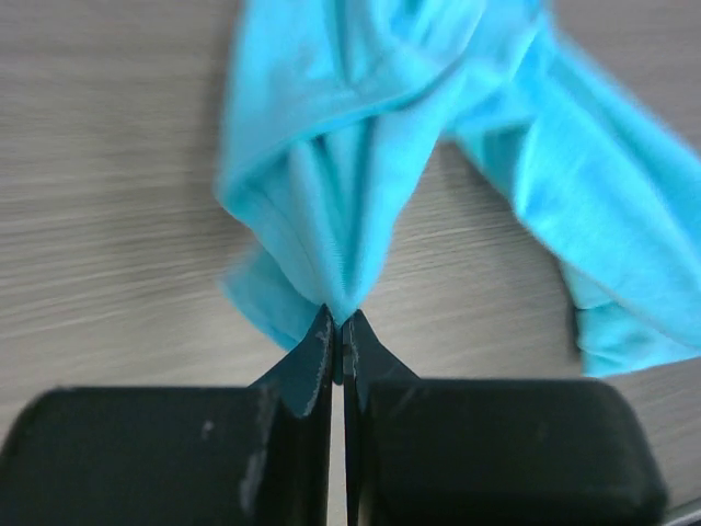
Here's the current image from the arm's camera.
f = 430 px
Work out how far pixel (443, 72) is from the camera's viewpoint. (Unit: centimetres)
22.3 cm
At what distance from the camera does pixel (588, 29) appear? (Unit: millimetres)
280 mm
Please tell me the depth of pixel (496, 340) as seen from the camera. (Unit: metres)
0.299 m
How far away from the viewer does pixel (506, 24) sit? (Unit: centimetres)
24.4 cm
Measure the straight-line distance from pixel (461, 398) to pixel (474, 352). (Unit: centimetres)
27.7 cm
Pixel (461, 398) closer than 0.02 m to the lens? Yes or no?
no
